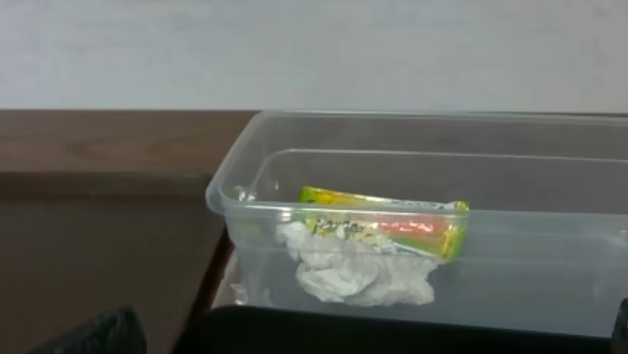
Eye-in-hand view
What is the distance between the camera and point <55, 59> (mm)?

~625 millimetres

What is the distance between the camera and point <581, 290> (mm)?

~266 millimetres

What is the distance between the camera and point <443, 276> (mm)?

~280 millimetres

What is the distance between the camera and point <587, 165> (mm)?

~343 millimetres

